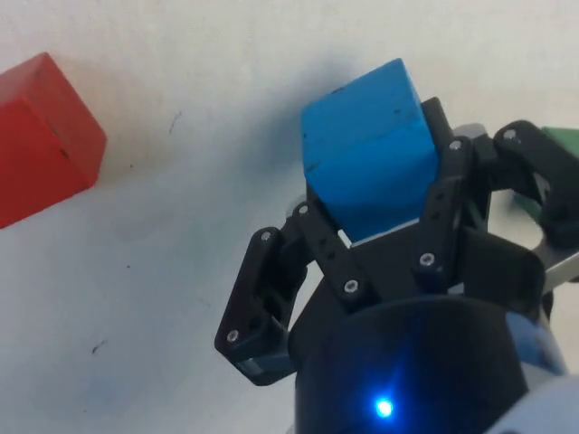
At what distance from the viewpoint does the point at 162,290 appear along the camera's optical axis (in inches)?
13.81

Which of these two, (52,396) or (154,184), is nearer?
(154,184)

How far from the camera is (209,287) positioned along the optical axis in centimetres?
35.5

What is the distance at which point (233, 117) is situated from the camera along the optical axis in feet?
0.94

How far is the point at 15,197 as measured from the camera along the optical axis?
24.0cm

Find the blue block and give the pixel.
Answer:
(365,162)

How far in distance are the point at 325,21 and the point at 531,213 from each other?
0.17m

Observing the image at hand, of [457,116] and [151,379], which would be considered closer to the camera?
[457,116]

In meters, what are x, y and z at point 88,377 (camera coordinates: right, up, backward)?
(-0.142, -0.105, -0.387)

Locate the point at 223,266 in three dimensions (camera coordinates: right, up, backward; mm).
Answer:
(-43, -25, -347)

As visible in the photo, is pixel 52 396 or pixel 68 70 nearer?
pixel 68 70

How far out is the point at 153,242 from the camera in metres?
0.33

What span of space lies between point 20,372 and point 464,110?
330mm

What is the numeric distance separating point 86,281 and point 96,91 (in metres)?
0.12

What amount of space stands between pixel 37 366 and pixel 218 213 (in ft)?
0.56

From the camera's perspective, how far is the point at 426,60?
28.6cm

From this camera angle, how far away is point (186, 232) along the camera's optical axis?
327 mm

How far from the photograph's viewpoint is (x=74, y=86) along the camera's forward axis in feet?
0.87
